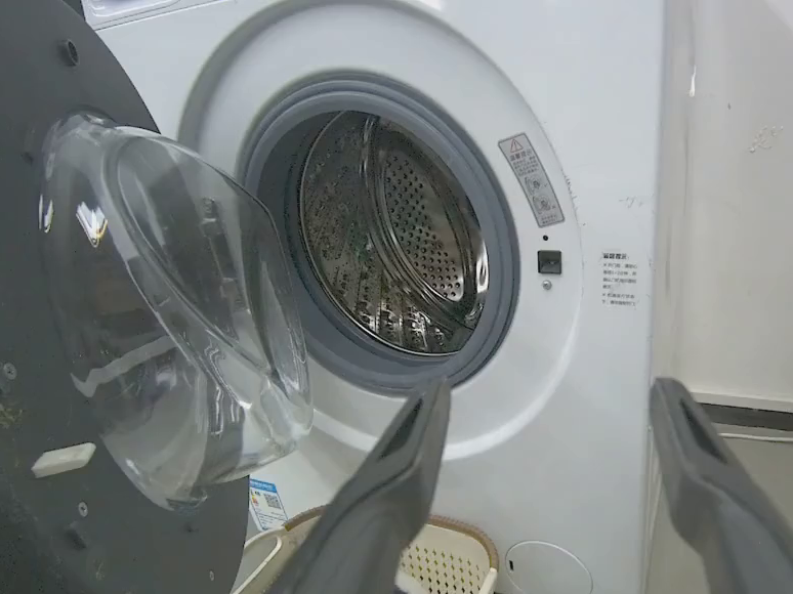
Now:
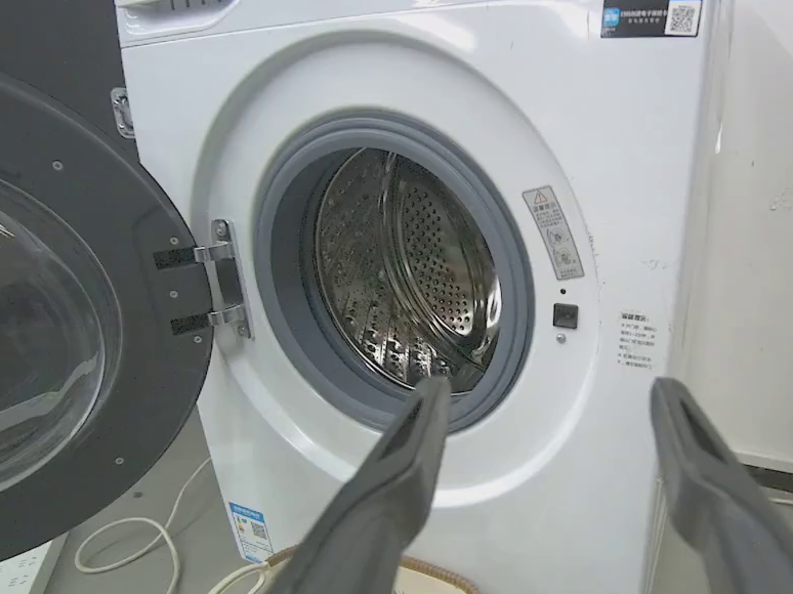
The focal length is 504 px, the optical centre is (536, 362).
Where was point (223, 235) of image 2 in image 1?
[211, 212]
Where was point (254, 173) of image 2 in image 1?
[234, 147]
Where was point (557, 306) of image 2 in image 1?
[541, 253]
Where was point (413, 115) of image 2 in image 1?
[386, 74]
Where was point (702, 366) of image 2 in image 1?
[689, 310]
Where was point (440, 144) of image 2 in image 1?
[414, 101]
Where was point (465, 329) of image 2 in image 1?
[457, 295]
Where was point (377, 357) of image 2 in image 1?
[372, 327]
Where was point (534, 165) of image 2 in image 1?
[508, 114]
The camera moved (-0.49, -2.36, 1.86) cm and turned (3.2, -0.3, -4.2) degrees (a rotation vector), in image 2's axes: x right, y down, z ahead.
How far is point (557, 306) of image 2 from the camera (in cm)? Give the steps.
Match in image 1: (541, 253)
Lens distortion: small
Corrected for the turn = (541, 253) rotated by (-3.2, 0.3, 4.2) degrees = (550, 283)
Parallax in y = 283 − 306 = -23 px
Pixels from centre = 283 − 362 = -79 px
Depth = (focal length × move down − pixels from centre × move ahead) / parallax = (504 × (-2.36) − (-79) × 1.86) / (-23) = (-1189.44 − (-146.94)) / (-23) = -1042.5 / (-23) = 45.3 cm
